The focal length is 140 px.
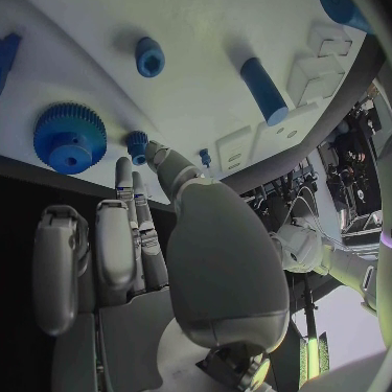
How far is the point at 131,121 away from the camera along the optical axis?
105 mm

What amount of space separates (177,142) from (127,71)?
9.7 centimetres

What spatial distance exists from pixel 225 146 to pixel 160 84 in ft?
0.424

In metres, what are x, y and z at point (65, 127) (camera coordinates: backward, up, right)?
(-0.063, 0.040, -0.084)

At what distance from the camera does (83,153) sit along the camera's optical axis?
0.082 metres

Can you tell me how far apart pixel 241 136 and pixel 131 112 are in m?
0.141

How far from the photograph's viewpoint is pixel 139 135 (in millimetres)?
117

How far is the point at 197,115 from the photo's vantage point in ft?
0.413

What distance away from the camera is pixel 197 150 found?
0.625 ft

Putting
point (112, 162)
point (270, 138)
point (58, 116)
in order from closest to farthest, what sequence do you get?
point (58, 116)
point (112, 162)
point (270, 138)

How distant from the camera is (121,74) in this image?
0.061 m

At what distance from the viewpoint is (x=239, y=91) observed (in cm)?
10.9

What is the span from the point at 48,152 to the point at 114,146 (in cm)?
6.3

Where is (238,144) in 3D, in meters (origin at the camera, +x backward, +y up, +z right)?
(-0.199, 0.060, 0.063)

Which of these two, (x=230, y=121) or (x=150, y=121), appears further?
(x=230, y=121)

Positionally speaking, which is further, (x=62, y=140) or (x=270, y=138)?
(x=270, y=138)

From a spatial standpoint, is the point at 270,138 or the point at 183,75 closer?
the point at 183,75

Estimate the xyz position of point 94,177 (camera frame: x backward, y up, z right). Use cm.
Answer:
(-14.7, 2.1, -12.7)

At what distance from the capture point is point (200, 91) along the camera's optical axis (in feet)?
0.325

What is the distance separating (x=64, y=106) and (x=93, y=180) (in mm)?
110

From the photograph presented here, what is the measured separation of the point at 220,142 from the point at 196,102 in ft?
0.279

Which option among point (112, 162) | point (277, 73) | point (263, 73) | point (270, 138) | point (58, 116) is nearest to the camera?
point (58, 116)

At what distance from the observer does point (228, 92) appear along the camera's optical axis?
10.8cm
